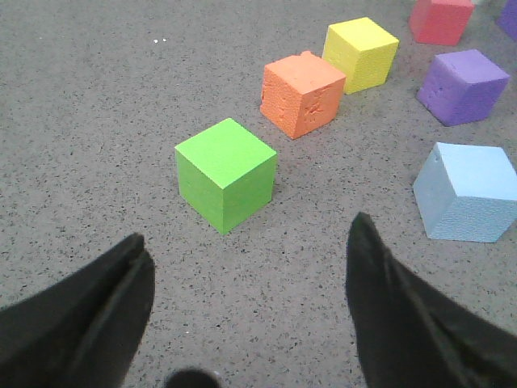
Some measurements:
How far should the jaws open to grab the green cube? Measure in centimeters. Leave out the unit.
8.7
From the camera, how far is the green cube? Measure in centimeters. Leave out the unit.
30.4
